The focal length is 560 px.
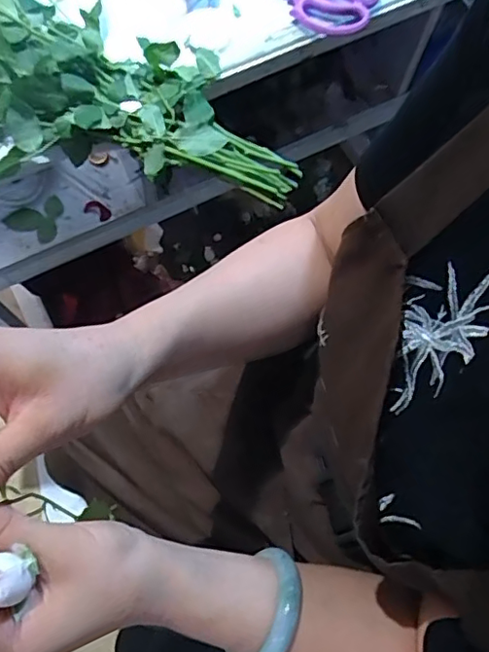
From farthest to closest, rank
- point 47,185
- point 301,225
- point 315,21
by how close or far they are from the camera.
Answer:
point 47,185, point 315,21, point 301,225

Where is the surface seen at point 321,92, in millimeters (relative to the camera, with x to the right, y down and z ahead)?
(107, -318, 806)

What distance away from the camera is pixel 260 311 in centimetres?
35.4

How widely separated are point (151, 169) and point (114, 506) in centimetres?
33.6

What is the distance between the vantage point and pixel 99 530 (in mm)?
257

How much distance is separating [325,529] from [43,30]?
51.7cm

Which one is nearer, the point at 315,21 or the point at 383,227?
the point at 383,227

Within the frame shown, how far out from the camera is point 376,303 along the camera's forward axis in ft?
0.984

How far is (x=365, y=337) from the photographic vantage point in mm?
303

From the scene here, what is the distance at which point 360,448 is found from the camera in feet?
0.943

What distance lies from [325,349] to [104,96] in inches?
13.32

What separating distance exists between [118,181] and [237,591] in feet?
1.901

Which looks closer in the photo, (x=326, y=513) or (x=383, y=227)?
(x=383, y=227)

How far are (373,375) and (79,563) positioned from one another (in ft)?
0.550

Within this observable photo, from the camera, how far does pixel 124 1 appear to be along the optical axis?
0.611m

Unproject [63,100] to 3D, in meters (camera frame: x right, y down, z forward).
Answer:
(-0.163, -0.200, 0.522)

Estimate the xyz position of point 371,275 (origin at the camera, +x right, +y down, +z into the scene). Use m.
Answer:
(0.069, -0.025, 0.304)

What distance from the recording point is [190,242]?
1321 mm

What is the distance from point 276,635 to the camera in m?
0.292

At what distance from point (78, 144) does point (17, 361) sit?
0.360 meters

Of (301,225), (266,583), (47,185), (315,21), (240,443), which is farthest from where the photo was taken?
(47,185)

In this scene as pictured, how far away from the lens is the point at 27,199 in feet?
2.339
